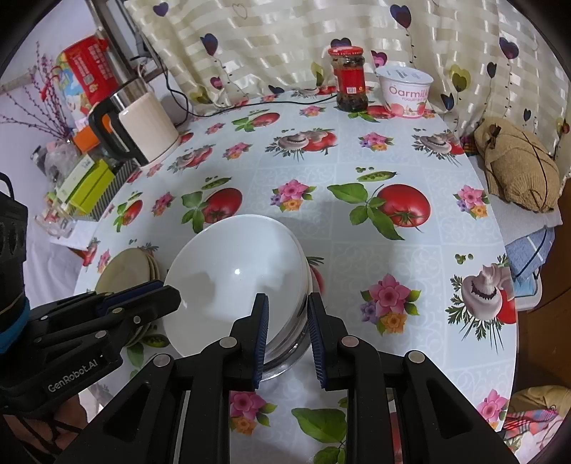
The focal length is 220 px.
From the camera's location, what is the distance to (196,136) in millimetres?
486

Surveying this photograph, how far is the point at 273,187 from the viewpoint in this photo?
297 mm

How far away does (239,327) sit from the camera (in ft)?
0.289

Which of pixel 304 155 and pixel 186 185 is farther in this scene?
pixel 186 185

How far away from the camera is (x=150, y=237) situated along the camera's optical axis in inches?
12.55

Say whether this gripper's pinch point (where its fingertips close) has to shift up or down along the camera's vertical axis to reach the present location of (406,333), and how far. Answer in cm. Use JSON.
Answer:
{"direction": "down", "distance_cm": 4.4}

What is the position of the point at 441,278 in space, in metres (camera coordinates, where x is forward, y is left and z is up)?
(0.176, -0.156, -0.035)

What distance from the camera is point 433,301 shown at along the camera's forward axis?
16.8cm

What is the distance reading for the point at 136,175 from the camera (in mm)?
479

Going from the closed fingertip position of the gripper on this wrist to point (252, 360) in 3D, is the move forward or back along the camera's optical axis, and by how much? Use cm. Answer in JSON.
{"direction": "back", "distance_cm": 5.9}

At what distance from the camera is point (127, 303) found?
0.107 metres

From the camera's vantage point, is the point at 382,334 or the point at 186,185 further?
the point at 186,185

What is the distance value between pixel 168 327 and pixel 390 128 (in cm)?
41.5

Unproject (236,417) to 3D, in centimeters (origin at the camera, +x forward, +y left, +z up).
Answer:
(15.7, 4.6, -16.6)

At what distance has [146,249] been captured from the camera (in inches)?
12.10

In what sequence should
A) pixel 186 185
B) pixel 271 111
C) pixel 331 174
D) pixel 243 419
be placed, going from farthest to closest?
1. pixel 271 111
2. pixel 186 185
3. pixel 331 174
4. pixel 243 419

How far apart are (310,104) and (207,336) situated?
486mm

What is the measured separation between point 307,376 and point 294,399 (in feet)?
0.082

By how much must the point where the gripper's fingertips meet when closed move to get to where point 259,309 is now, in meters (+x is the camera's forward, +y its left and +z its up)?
(-0.028, 0.013, 0.005)

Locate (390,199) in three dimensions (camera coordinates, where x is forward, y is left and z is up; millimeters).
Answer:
(238, -127, 52)

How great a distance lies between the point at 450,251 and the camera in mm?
185

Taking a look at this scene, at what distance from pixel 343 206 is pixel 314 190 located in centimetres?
4.8

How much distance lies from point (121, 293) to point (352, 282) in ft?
0.654

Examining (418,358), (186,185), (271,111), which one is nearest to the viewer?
(418,358)

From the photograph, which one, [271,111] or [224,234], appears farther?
[271,111]

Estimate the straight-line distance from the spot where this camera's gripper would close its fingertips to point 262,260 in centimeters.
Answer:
4.6

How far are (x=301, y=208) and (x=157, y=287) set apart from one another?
0.600 ft
